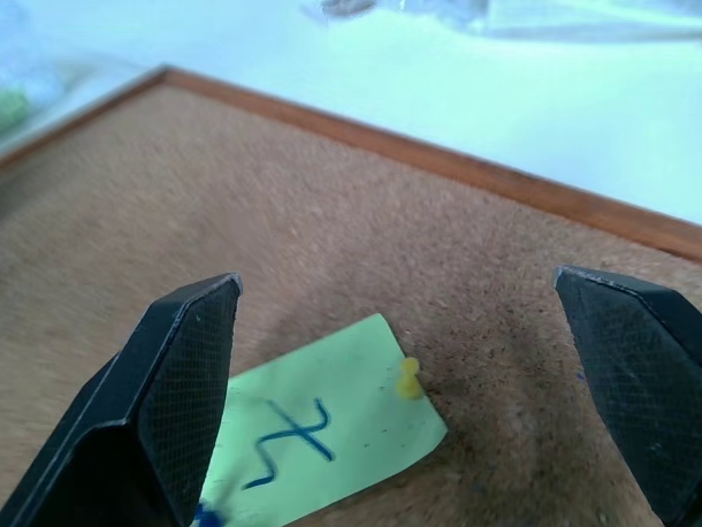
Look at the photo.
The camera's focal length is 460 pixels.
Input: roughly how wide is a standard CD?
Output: A standard CD is about 12 cm across.
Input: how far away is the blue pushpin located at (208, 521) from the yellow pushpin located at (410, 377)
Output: 7.0cm
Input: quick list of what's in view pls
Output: cork board with wooden frame, green note, pushpins, black gripper fingers, some clear plastic
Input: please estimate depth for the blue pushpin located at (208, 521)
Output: 12.0cm
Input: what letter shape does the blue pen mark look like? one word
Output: X
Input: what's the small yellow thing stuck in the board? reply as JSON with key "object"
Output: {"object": "pushpin"}
